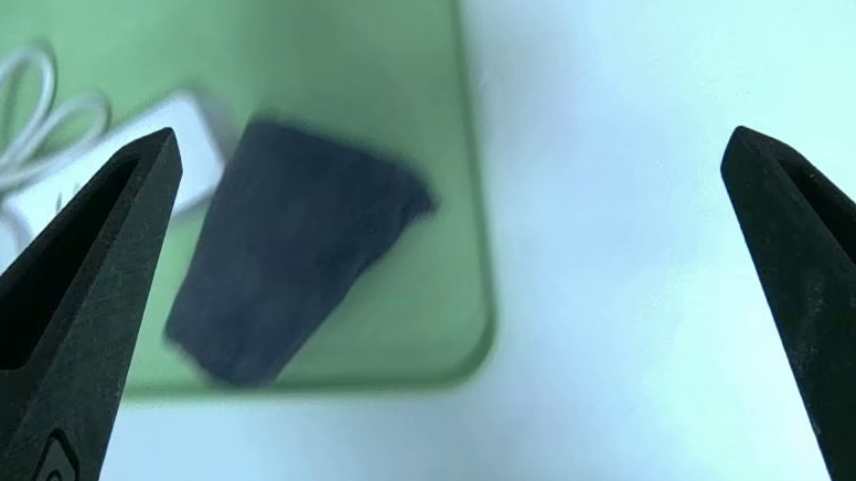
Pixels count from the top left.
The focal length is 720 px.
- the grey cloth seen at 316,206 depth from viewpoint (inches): 11.6
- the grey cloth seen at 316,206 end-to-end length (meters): 0.117
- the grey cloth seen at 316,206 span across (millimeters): 74
